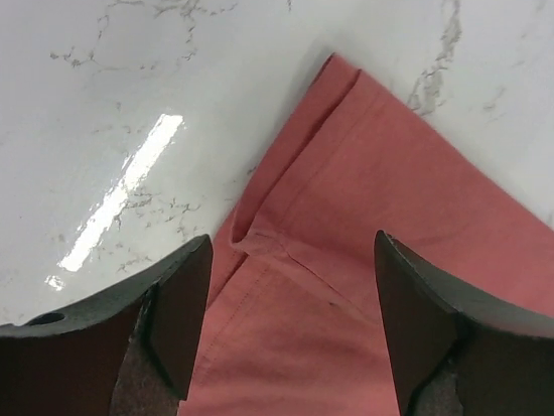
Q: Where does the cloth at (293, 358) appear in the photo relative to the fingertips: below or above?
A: below
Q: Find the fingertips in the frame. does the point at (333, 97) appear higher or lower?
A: higher
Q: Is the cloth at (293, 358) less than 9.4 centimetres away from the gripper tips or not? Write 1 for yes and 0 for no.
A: 0
